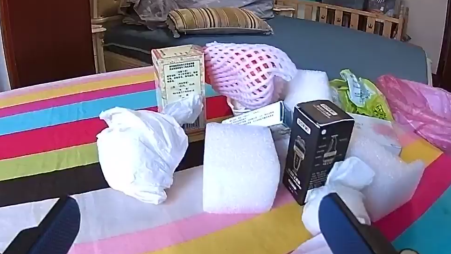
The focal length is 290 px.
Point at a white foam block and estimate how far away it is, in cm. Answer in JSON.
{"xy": [241, 160], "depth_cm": 22.6}
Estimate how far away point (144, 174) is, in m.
0.24
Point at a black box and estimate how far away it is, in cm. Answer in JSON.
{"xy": [321, 127], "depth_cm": 20.5}
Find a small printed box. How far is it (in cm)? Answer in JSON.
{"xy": [274, 116], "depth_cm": 26.9}
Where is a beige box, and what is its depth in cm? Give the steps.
Pixel: (178, 65)
Endpoints: (156, 90), (204, 87)
Size in pixels = √((204 − 156)² + (90 − 87)²) = 48 px
True size ≈ 5.5 cm
Depth = focal length × true size / size in pixels = 290 × 5.5 / 48 = 33.2 cm
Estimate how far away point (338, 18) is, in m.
3.02
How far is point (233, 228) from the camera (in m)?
0.22
